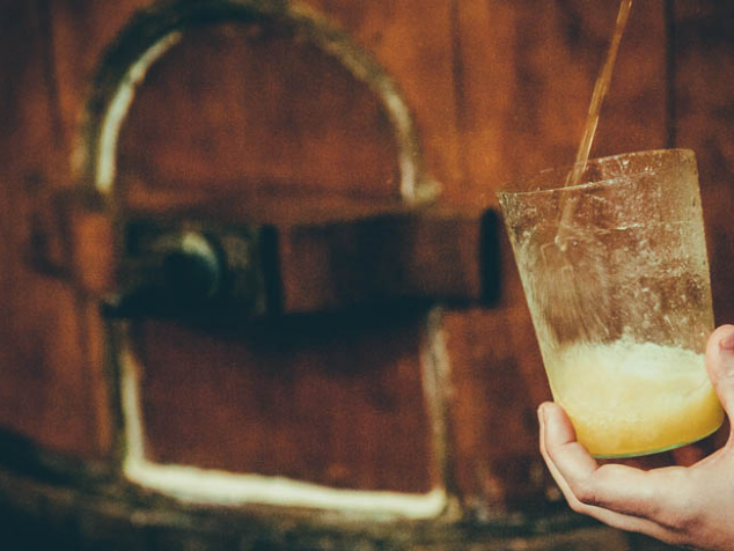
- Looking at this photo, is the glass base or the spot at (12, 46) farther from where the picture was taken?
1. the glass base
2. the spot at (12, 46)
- 2
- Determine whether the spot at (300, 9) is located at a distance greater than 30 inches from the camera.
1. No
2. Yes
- 1
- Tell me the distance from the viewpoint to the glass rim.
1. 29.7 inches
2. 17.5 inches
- 2
